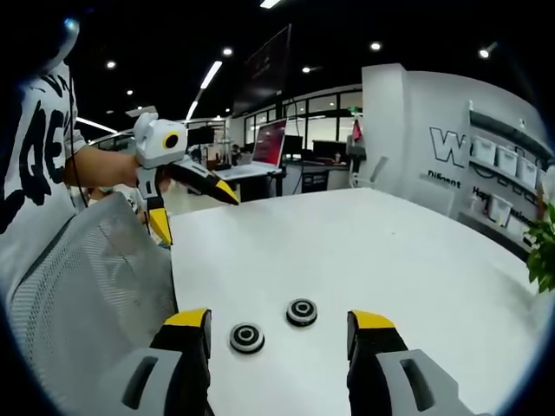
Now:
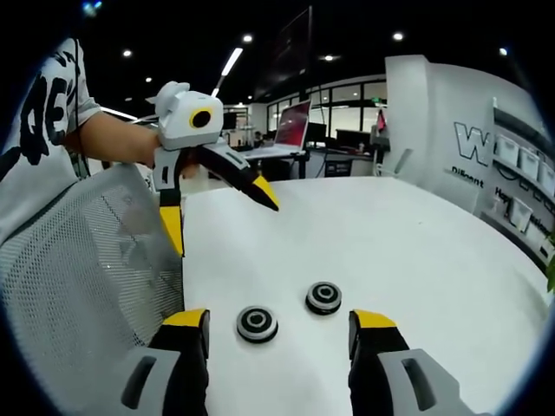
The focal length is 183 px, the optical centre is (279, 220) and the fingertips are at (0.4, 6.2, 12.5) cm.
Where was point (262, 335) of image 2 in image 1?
[251, 347]
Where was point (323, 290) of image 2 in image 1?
[300, 306]
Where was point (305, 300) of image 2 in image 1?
[286, 315]
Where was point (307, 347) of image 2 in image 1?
[290, 355]
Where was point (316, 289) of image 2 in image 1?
[294, 306]
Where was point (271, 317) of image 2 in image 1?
[258, 332]
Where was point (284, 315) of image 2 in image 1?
[268, 329]
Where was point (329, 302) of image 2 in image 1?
[306, 315]
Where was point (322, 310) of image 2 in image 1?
[301, 323]
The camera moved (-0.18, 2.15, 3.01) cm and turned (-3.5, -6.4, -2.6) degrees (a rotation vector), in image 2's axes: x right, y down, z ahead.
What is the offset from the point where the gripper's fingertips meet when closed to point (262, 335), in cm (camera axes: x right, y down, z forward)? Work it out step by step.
Match in image 1: (251, 347)
Lens distortion: too large to triangulate
Depth ~ 15.3 cm
Right of the camera ~ -1.7 cm
Down from the camera ~ 11.1 cm
From the fingertips = (right, down, depth) - fingertips = (-1.7, 11.1, 15.3) - (0.4, 6.2, 12.5) = (-2.1, 4.9, 2.8) cm
Would the fingertips close on that exact spot? no
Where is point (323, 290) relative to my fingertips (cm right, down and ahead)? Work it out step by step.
Match in image 1: (300, 306)
Lens distortion: small
Corrected for the turn = (300, 306) rotated by (3.5, 6.4, 2.6) degrees = (317, 295)
Shift in x = 317 - 323 = -6 px, too small to triangulate
Depth ~ 20.5 cm
Right of the camera ~ 5.3 cm
Down from the camera ~ 8.4 cm
From the fingertips = (right, down, depth) - fingertips = (5.3, 8.4, 20.5) - (0.4, 6.2, 12.5) = (4.9, 2.2, 8.0) cm
Would the fingertips close on that exact spot? no
